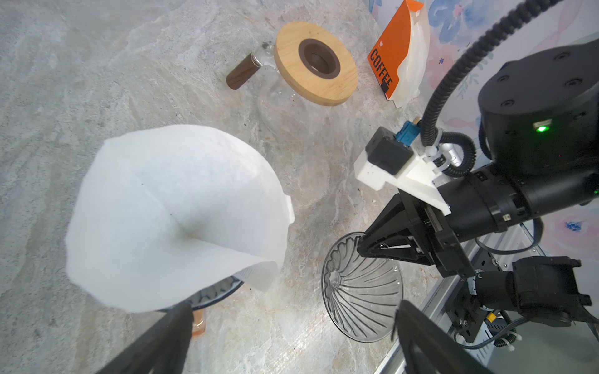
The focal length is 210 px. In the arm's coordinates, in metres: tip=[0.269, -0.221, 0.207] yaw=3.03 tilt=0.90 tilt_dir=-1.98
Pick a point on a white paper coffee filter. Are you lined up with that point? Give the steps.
White paper coffee filter: pixel (182, 218)
Going straight down, the gripper lands at: (238, 293)
Error right in the picture ≈ -0.063 m
Error up in the picture ≈ 0.056 m
Picture right, in the arm's axes = (cos(yaw), sin(yaw)) = (cos(3.03), sin(3.03)) = (-0.994, 0.111)
Picture up, in the arm's axes = (-sin(yaw), cos(yaw)) = (-0.111, -0.994)
Move = error right × picture right + error up × picture up = -0.063 × (-0.994, 0.111) + 0.056 × (-0.111, -0.994) = (0.056, -0.063) m
New position = tip + move = (0.269, -0.221) + (0.056, -0.063) = (0.325, -0.284) m
Length of the move = √(0.056² + (-0.063)²) = 0.084 m
Lined up (within 0.02 m)? 0.084 ≥ 0.02, so no
